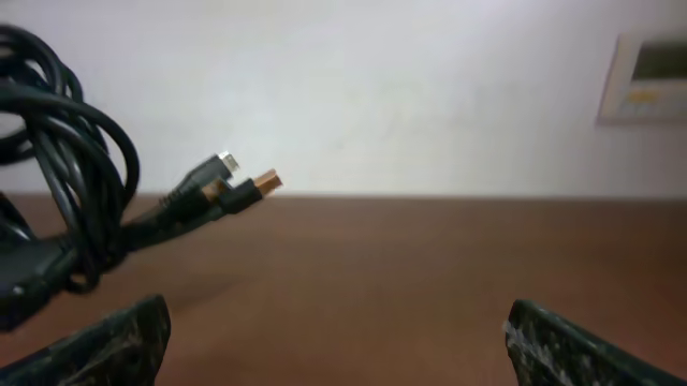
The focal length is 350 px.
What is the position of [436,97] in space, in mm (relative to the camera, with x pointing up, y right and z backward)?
(153, 155, -564)

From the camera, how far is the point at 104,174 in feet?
0.51

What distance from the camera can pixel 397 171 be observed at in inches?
24.44

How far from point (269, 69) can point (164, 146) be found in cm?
25.7

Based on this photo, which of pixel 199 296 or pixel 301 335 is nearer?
pixel 301 335

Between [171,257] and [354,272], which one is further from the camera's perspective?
[171,257]

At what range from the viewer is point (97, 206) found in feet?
0.52

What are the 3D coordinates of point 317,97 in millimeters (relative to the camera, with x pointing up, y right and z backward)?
(159, -40, -585)

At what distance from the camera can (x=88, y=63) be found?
23.89 inches

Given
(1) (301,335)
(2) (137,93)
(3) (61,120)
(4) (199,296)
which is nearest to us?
(3) (61,120)

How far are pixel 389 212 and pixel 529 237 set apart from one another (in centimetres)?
21.0

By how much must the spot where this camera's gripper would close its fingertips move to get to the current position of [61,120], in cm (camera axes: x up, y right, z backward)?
(6.5, -11.9, -5.2)

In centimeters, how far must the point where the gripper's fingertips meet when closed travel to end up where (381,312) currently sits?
29.7

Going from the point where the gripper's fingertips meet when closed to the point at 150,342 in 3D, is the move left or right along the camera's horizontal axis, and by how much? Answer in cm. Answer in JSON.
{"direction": "left", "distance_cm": 4.7}

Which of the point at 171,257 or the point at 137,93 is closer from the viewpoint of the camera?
the point at 171,257

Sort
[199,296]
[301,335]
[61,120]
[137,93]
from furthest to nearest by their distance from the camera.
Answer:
[137,93] > [199,296] > [301,335] > [61,120]

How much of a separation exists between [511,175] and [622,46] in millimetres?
236

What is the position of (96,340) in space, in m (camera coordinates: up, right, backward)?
(-0.030, -0.049, -0.069)

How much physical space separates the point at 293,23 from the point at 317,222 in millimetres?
317

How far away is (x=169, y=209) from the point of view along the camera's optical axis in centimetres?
17.6

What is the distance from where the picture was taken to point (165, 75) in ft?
1.97

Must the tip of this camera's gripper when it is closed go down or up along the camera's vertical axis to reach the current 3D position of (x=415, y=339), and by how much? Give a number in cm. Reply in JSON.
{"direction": "down", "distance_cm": 10.9}

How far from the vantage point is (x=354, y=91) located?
0.57 metres

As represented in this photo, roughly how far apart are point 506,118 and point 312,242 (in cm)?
36.9

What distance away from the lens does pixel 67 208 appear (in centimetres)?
15.3

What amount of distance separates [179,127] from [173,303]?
1.173ft

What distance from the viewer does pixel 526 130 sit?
56.8 centimetres
